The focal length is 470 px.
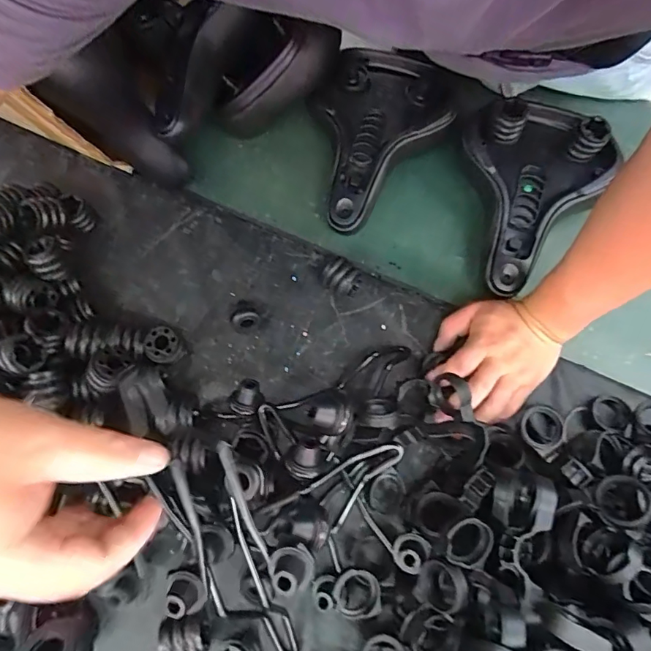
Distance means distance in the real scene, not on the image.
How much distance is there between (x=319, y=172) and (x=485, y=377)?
13.19 inches

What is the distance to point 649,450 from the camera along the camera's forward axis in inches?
16.60

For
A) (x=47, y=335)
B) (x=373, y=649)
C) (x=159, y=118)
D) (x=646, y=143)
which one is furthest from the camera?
(x=159, y=118)

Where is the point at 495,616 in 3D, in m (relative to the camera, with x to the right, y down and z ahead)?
(0.138, 0.236, 0.383)

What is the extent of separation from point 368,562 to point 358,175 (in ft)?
1.40

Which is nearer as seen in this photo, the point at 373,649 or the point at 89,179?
the point at 373,649

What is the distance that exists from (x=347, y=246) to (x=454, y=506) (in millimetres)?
320

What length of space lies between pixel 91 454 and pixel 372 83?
54.9 cm

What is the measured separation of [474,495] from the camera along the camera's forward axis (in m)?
0.41

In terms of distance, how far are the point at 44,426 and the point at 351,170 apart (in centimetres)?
44.8

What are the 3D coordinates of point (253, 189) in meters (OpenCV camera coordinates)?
(-0.093, -0.176, 0.608)

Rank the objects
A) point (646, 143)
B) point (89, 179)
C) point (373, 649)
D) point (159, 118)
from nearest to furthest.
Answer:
point (646, 143)
point (373, 649)
point (159, 118)
point (89, 179)

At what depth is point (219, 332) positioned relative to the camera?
53.0 cm

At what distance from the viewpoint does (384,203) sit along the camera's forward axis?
1.967ft

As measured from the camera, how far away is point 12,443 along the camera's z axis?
0.20m

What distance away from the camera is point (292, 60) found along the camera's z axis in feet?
1.64

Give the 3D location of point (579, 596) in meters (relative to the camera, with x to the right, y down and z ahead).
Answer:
(0.213, 0.227, 0.395)

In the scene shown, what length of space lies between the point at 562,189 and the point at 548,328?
0.18 meters

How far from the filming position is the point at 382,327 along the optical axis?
531mm

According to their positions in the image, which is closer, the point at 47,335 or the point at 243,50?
the point at 47,335

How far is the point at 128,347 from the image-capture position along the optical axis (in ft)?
1.59

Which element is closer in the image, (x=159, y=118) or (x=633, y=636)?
(x=633, y=636)

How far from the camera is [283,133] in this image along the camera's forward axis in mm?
629
